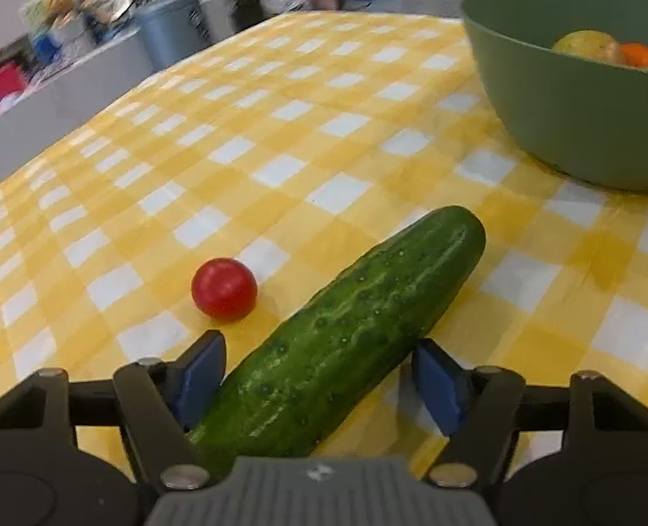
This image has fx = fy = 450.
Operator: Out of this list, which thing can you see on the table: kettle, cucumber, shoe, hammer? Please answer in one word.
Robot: Cucumber
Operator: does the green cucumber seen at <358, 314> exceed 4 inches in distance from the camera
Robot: yes
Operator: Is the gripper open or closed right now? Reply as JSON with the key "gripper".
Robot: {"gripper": "open"}
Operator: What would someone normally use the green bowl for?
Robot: It is normally used for holding or serving food such as fruit and vegetables.
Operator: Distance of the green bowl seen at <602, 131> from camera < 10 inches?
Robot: yes
